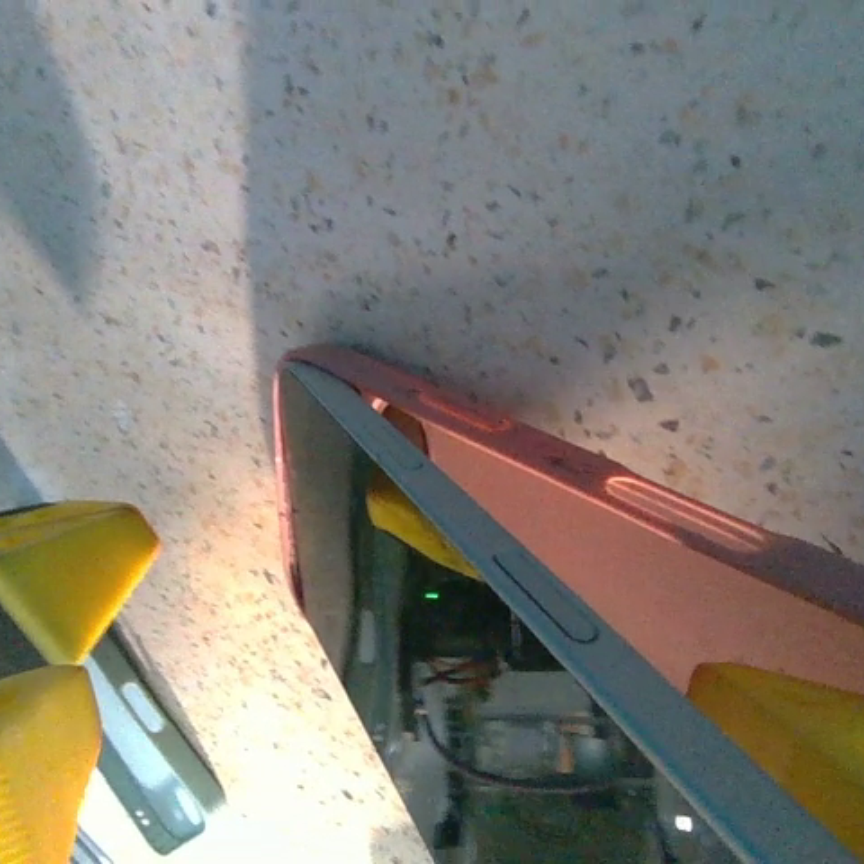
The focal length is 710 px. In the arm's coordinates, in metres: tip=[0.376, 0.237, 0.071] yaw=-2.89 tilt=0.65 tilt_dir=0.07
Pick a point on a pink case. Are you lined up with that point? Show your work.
Pink case: pixel (665, 576)
Spot straight below the gripper: (571, 529)
Offset right in the picture ≈ 0.026 m
Offset up in the picture ≈ 0.012 m, after correcting for the viewing angle (in raw pixels, the point is below the landing spot)
Picture right, in the arm's axes = (cos(yaw), sin(yaw)) = (cos(-2.89), sin(-2.89)) = (-0.969, -0.249)
Picture up, in the arm's axes = (-sin(yaw), cos(yaw)) = (0.249, -0.969)
Move = offset right × picture right + offset up × picture up = 0.026 × (-0.969, -0.249) + 0.012 × (0.249, -0.969) = (-0.022, -0.018) m
Goal = tip + move = (0.376, 0.237) + (-0.022, -0.018) = (0.354, 0.219) m
Distance to move = √((-0.022)² + (-0.018)²) = 0.028 m
Lined up (within 0.02 m)? 0.028 ≥ 0.02, so no
